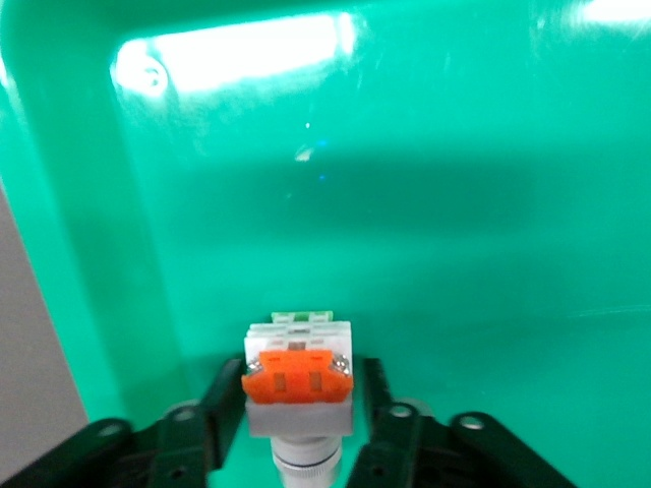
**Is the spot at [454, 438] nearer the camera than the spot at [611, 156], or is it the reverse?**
The spot at [454, 438].

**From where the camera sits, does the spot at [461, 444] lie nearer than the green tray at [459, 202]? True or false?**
True.

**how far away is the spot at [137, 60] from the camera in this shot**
About 0.126 meters.

